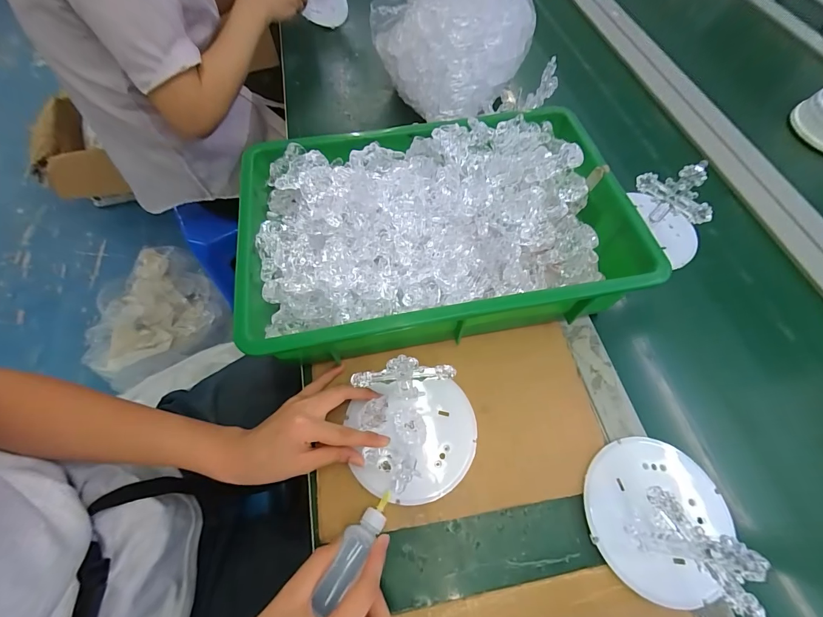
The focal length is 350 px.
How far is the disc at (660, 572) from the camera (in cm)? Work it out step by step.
Endpoints: (659, 440), (659, 605)
Real size ≈ 15.1 cm
Size in pixels = 605 − 440 = 165 px
Depth = focal length × real size / size in pixels = 350 × 15.1 / 165 = 32.0 cm
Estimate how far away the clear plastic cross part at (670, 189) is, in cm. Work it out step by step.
Endpoints: (635, 179), (707, 179)
Real size ≈ 8.0 cm
Size in pixels = 707 − 635 = 72 px
Depth = focal length × real size / size in pixels = 350 × 8.0 / 72 = 38.9 cm
